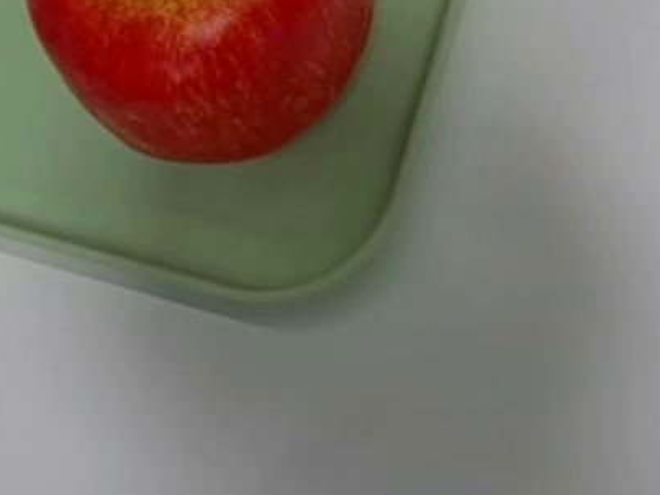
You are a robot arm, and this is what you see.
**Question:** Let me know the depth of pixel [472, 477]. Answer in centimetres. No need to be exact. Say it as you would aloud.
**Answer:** twenty-five centimetres

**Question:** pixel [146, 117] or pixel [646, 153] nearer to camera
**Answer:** pixel [146, 117]

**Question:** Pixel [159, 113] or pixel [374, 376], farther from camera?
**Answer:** pixel [374, 376]

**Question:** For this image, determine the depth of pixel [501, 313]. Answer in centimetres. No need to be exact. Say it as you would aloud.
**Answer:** twenty-six centimetres

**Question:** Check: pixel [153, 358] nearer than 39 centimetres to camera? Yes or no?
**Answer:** yes

